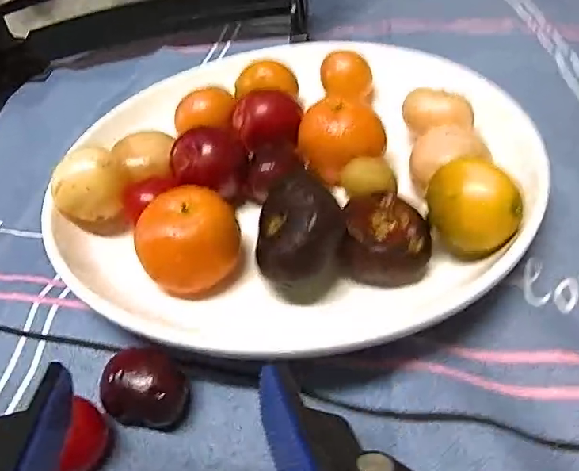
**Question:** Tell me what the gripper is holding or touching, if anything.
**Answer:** The gripper doesn't appear to be holding anything, though a dark red fruit and a bright red one lie close to its left finger.

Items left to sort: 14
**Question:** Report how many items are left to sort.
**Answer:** 14 items

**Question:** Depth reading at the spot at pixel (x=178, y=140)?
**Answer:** 231 millimeters

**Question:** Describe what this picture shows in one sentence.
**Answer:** A white oval plate of oranges, dark red fruits, potato-like items and other produce sits on a blue striped cloth, with two more red fruits near the gripper's fingers in front of it.

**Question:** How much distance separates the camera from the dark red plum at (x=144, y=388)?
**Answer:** 157 millimeters

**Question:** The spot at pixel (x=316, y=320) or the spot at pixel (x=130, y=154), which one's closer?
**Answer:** the spot at pixel (x=316, y=320)

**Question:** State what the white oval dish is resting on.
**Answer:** The white oval dish is resting on a blue cloth with pink and white stripes.

